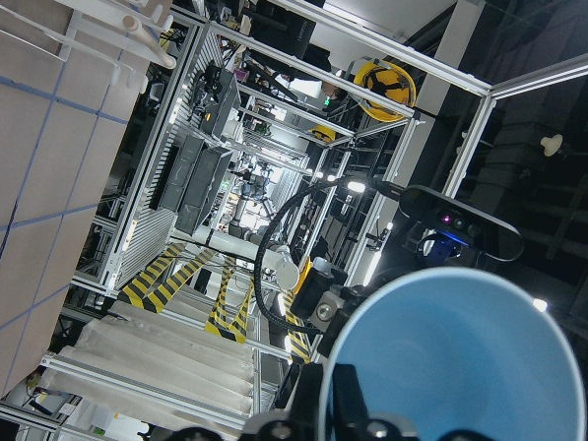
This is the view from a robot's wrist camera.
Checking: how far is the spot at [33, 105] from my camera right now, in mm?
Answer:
726
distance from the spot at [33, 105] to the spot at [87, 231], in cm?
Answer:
59.4
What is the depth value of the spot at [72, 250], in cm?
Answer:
119.6
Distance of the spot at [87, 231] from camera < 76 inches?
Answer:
Yes
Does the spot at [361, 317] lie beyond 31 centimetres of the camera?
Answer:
No
